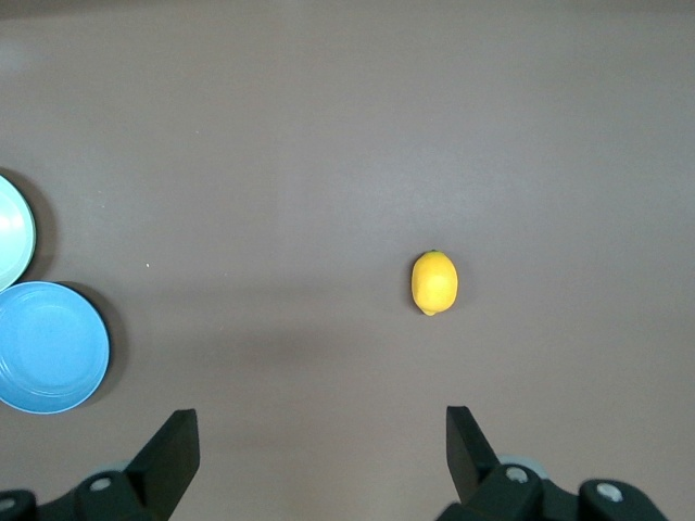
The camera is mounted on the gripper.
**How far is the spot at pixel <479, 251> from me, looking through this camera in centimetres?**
61.9 cm.

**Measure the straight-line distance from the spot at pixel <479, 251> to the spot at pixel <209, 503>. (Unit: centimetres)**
56.8 cm.

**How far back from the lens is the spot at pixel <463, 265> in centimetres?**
62.1 cm.

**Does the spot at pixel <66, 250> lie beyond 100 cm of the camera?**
Nope.

